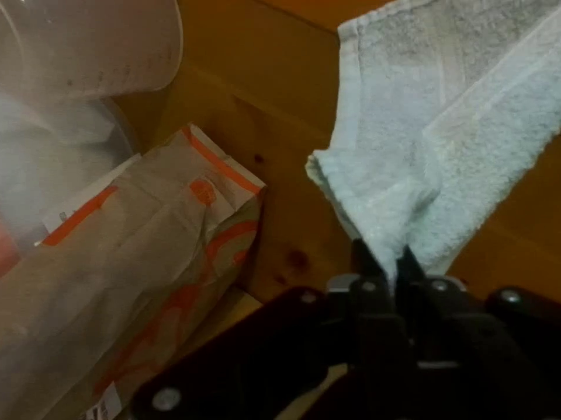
1. Which has more distance from the camera: the white towel at (453, 129) or the spot at pixel (110, 326)?
the spot at pixel (110, 326)
2. Which has more distance from the camera: the spot at pixel (118, 371) or the spot at pixel (324, 248)?
the spot at pixel (324, 248)
3. Which has more distance from the camera: the spot at pixel (69, 356) or the spot at pixel (370, 291)?
the spot at pixel (69, 356)
4. Which has more distance from the camera: the spot at pixel (295, 151) or the spot at pixel (9, 353)?
the spot at pixel (295, 151)
5. How far would I have to move to get from the spot at pixel (370, 291) to the white towel at (453, 129) in a straight line? Answer in centimetres.
8.8 centimeters
